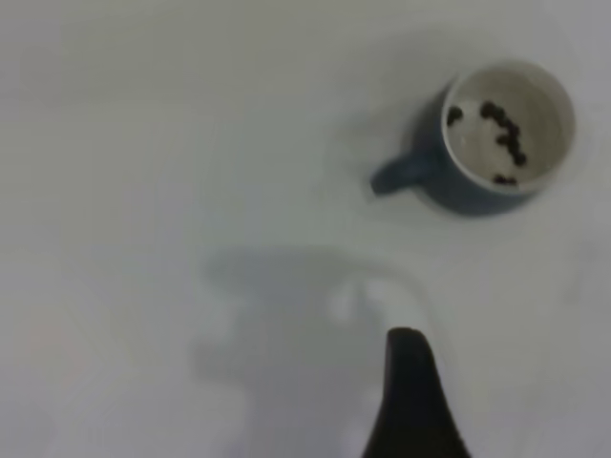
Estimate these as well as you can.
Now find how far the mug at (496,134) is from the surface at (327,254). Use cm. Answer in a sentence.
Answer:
The actual distance between the surface at (327,254) and the mug at (496,134) is close to 14.6 centimetres.
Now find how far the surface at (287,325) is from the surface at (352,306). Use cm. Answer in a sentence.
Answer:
The actual distance between the surface at (352,306) and the surface at (287,325) is close to 5.0 centimetres.
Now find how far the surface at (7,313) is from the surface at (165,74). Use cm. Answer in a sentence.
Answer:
The actual distance between the surface at (165,74) and the surface at (7,313) is close to 21.1 centimetres.
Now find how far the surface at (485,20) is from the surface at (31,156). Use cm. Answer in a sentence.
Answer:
The actual distance between the surface at (31,156) and the surface at (485,20) is close to 35.5 centimetres.
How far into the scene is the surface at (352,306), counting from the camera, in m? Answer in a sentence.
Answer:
From the lens, the surface at (352,306) is about 0.429 metres away.
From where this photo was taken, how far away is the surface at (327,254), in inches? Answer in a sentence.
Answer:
The camera is separated from the surface at (327,254) by 17.0 inches.
